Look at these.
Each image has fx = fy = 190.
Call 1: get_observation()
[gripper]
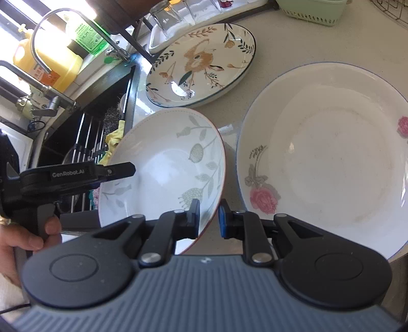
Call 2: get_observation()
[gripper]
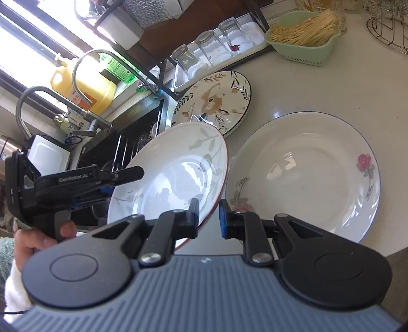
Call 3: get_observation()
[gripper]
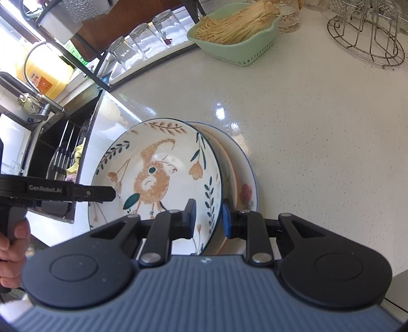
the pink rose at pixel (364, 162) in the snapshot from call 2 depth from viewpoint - 0.17 meters
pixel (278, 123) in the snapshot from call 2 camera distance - 0.25 meters
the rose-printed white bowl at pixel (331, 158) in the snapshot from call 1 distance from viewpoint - 0.16 meters
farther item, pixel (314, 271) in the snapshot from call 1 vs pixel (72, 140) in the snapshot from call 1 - Pixel (72, 140) in the snapshot from call 1
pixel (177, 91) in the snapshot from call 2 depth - 0.47 meters
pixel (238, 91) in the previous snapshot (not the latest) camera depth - 0.36 meters
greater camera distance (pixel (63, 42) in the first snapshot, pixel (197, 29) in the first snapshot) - Pixel (63, 42) in the first snapshot
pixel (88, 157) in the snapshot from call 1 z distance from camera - 0.47 meters
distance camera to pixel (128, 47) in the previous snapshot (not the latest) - 0.34 meters
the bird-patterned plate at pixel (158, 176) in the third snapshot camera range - 0.21 meters
